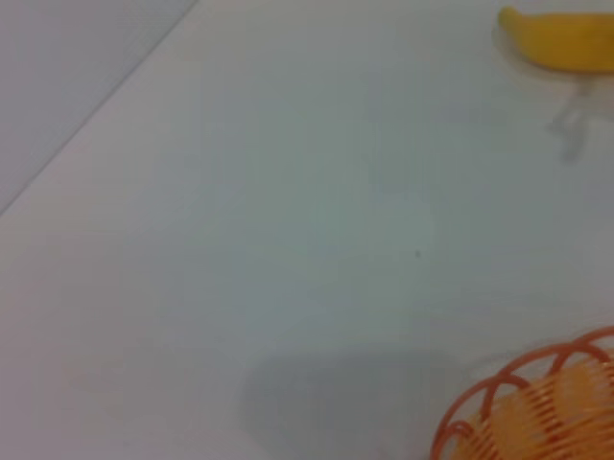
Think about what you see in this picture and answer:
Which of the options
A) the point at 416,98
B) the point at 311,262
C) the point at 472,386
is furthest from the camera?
the point at 416,98

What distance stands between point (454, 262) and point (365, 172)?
0.090m

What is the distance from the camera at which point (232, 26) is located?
52.2 cm

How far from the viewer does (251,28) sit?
1.694 feet

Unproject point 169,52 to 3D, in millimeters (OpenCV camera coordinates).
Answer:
(-113, -155, 505)

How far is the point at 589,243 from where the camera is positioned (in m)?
0.318

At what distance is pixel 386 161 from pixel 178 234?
142mm

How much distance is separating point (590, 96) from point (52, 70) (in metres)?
0.357

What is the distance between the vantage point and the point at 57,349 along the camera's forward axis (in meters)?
0.329

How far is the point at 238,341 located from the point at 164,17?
0.994 feet

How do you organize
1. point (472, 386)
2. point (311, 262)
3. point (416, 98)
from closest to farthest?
1. point (472, 386)
2. point (311, 262)
3. point (416, 98)

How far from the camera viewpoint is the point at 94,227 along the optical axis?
15.22 inches

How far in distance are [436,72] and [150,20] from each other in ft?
0.751

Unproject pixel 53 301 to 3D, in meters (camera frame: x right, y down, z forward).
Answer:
(-0.148, 0.041, 0.352)

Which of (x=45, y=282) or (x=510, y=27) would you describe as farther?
(x=510, y=27)

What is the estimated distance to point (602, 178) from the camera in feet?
1.137

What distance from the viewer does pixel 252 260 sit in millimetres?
348

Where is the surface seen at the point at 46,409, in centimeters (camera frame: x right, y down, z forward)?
(-13.1, 9.2, 30.5)

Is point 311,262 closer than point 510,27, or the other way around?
point 311,262

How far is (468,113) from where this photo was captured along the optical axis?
1.315 feet

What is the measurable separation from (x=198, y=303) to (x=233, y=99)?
0.616ft

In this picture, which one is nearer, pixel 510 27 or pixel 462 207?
pixel 462 207

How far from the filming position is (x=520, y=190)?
350 millimetres
